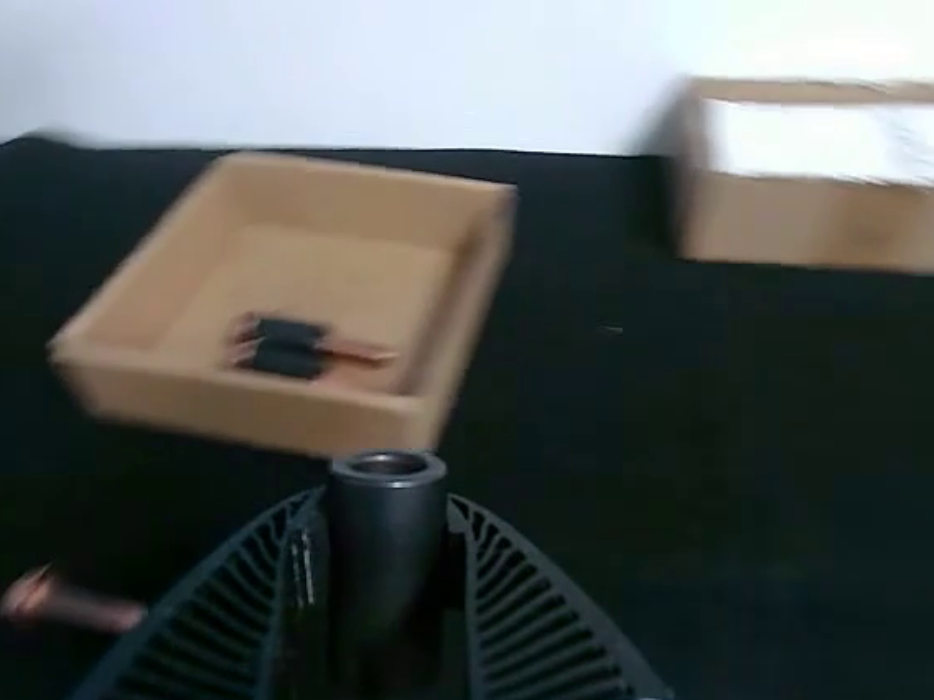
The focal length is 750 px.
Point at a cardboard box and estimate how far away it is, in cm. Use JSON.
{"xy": [387, 256], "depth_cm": 40.7}
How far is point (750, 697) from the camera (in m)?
0.24
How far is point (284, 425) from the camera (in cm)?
31.8
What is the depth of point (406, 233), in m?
0.40
